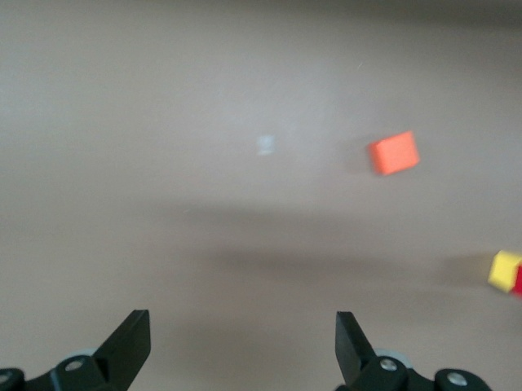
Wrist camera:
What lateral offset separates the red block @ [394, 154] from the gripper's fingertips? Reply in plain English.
The lateral offset of the red block @ [394, 154] from the gripper fingertips is 20.9 centimetres right.
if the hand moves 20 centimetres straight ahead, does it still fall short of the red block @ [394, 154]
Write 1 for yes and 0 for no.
1
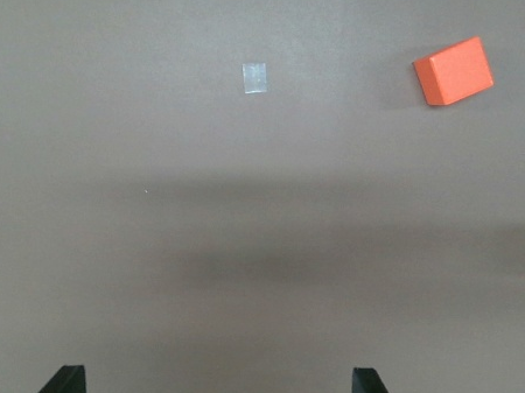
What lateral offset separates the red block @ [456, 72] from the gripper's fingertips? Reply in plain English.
The lateral offset of the red block @ [456, 72] from the gripper fingertips is 21.3 centimetres right.
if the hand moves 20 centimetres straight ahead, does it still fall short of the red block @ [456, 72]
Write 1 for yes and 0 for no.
1
